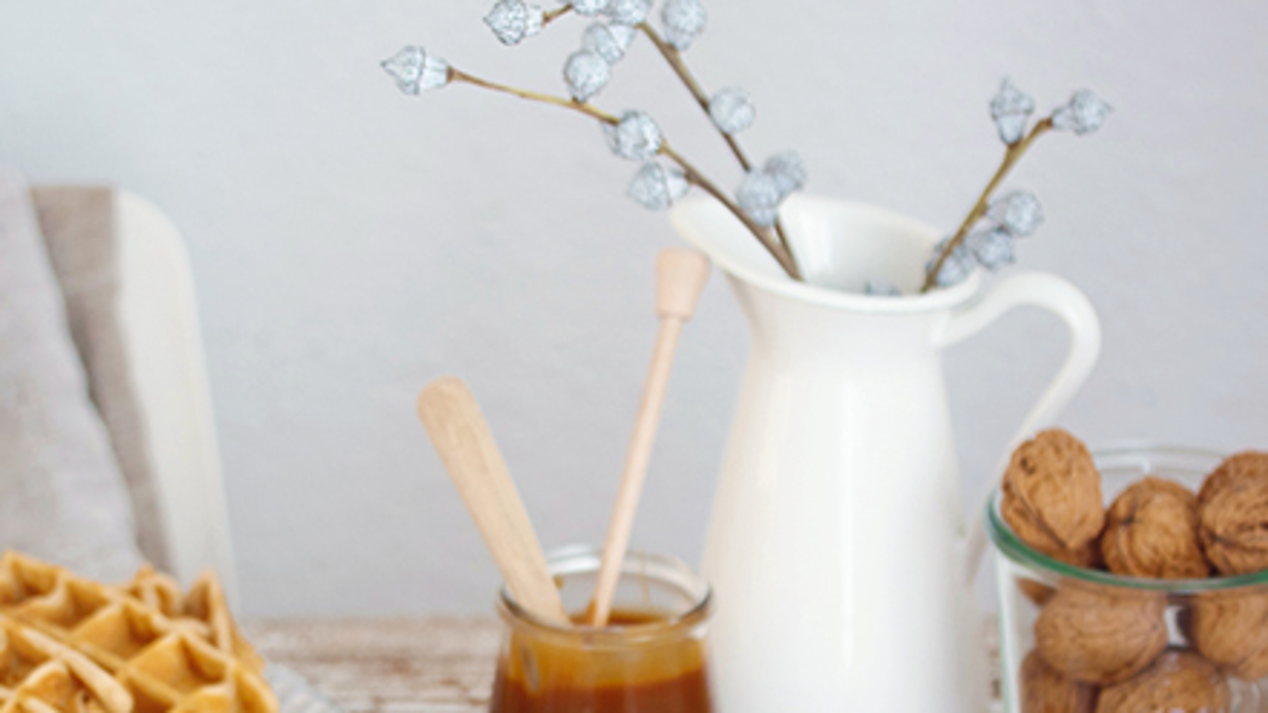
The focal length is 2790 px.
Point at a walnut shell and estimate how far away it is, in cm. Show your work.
Location: (1053, 495)
Opposite edges: (1039, 432), (1068, 562)
Size in pixels = sqrt((1068 - 1039)^2 + (562 - 432)^2) = 133 px
Real size ≈ 4.6 cm
Distance from the camera = focal length * real size / size in pixels = 2790 * 4.6 / 133 = 96.5 cm
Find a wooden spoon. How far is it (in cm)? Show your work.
Location: (651, 406)
Opposite edges: (596, 622), (688, 251)
Size in pixels = sqrt((688 - 596)^2 + (622 - 251)^2) = 382 px
Real size ≈ 13.2 cm
Distance from the camera = focal length * real size / size in pixels = 2790 * 13.2 / 382 = 96.4 cm
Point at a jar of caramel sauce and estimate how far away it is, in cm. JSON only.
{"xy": [605, 708], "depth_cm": 95.9}
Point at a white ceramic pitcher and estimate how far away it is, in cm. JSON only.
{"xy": [852, 493], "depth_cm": 101.5}
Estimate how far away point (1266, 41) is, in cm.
127.3
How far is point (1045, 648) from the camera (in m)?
0.963
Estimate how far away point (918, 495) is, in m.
1.021
